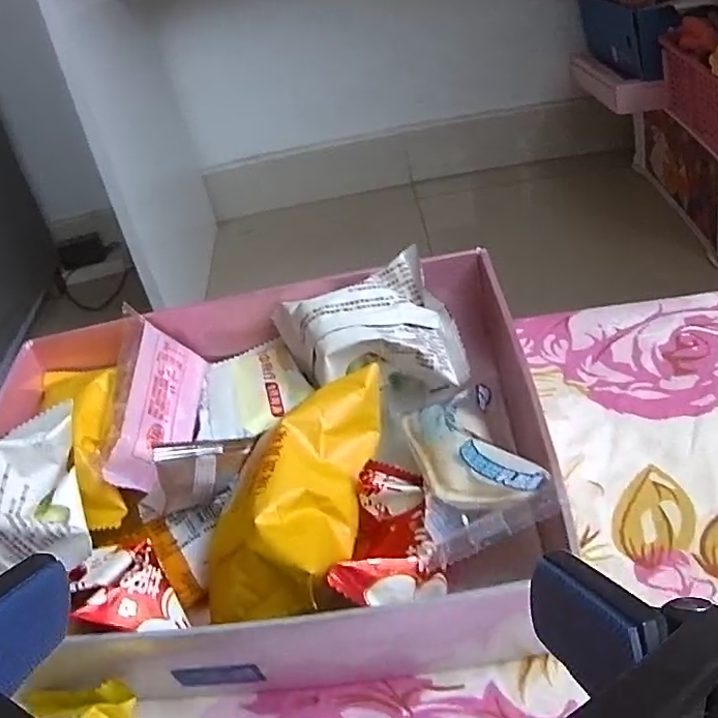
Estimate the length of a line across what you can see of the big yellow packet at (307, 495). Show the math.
Physical span ≈ 4.3 cm
Endpoints: (240, 480), (358, 507)
Apparent span = √((358 - 240)² + (507 - 480)²) = 121 px
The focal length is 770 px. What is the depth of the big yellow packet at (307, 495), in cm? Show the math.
Distance from the camera = focal length · physical span / apparent span = 770 · 4.3 / 121 = 27.4 cm
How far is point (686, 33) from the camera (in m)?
0.77
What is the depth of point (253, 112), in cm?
114.5
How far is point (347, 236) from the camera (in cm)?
112.7
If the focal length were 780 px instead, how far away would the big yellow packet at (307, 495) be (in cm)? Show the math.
Distance from the camera = focal length · physical span / apparent span = 780 · 4.3 / 121 = 27.7 cm
